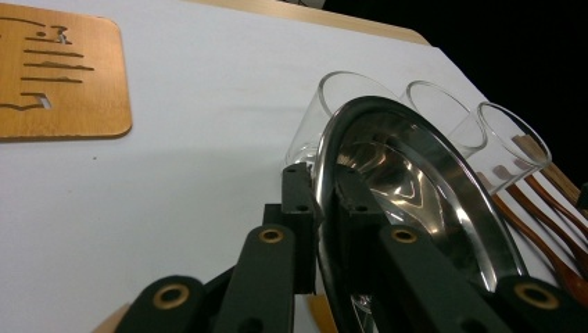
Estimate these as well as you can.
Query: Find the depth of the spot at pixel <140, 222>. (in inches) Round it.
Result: Its depth is about 7 inches.
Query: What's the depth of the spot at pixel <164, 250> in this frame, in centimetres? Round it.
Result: Estimated at 18 centimetres.
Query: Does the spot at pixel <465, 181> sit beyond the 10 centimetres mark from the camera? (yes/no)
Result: Yes.
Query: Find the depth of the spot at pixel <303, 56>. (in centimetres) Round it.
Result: About 37 centimetres.
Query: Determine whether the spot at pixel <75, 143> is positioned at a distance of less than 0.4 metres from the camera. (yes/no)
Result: Yes.
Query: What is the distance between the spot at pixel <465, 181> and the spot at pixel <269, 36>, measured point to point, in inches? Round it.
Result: Estimated: 12 inches.
